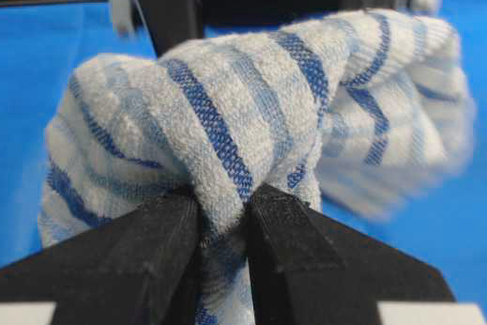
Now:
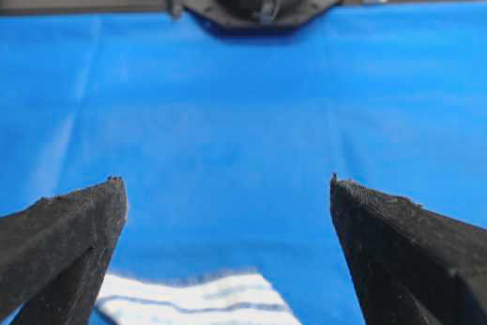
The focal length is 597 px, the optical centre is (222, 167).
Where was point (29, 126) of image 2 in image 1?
[8, 137]
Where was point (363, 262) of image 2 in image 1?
on the gripper
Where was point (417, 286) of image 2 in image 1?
on the gripper
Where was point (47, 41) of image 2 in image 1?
[26, 36]
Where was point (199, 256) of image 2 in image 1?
hidden
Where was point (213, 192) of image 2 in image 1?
hidden
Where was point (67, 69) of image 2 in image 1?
[48, 68]
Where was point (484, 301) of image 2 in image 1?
on the gripper
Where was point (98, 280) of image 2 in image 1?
on the gripper
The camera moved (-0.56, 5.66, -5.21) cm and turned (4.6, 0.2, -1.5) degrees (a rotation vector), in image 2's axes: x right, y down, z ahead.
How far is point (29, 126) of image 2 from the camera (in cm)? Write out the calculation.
In image 1: (8, 137)
Lens distortion: small
Corrected for the turn = (8, 137) rotated by (-4.6, -0.2, 1.5) degrees = (6, 179)
Disparity in y = 179 − 126 = 53 px
Pixels from centre = 179 − 167 = 12 px
Depth = (focal length × move down − pixels from centre × move ahead) ÷ disparity = (597 × 5.66 − 12 × (-5.21)) ÷ 53 = (3379.02 − (-62.52)) ÷ 53 = 3441.54 ÷ 53 = 64.9 cm
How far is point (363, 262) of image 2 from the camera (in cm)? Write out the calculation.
In image 1: it moves with the camera, so can't triangulate
Estimated depth ≈ 14.1 cm
